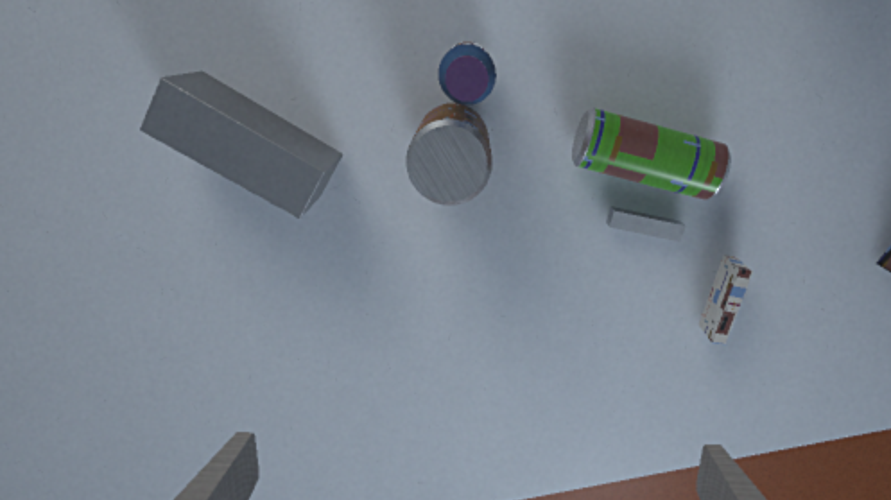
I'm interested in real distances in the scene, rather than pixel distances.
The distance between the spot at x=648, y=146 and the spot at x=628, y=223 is 8.6 centimeters.
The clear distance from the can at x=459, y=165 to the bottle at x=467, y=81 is 0.9 centimeters.
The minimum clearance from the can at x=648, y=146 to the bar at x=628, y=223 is 3.1 centimeters.
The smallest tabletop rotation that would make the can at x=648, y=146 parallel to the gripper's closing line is 13 degrees.
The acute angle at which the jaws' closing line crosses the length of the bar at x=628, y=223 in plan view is 11 degrees.
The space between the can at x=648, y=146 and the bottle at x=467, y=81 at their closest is 8.9 centimeters.
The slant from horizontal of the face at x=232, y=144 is 0 degrees.
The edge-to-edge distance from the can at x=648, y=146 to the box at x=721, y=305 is 7.5 centimeters.
